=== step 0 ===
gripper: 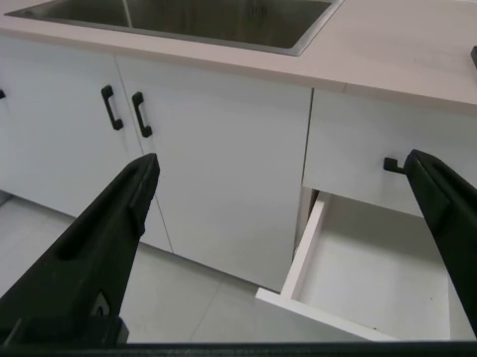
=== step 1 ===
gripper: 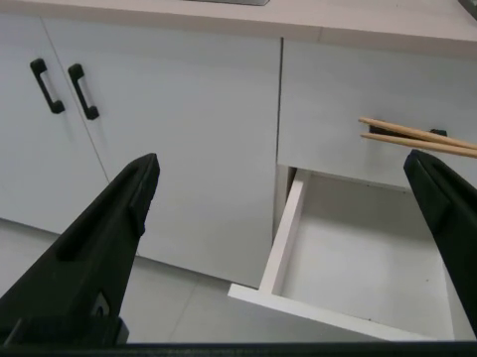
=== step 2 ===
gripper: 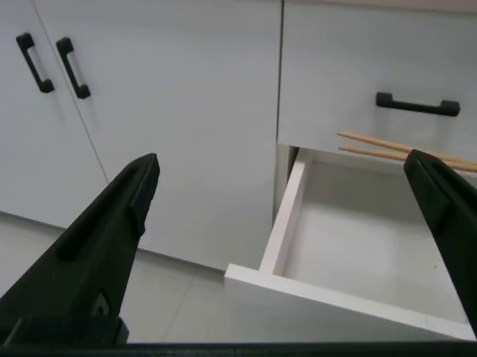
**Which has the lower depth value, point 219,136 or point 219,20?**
point 219,20

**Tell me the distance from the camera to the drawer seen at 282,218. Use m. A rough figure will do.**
0.47

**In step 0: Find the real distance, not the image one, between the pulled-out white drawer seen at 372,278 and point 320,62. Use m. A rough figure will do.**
0.46

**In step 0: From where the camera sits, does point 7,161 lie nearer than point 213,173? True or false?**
False

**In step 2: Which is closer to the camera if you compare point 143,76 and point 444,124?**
point 444,124

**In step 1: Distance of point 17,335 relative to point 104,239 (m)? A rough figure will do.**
0.03

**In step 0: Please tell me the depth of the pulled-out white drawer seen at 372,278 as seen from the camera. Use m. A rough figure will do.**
0.68

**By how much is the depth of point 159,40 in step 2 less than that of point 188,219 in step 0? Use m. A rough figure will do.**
0.38

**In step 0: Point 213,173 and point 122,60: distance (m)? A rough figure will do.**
0.28

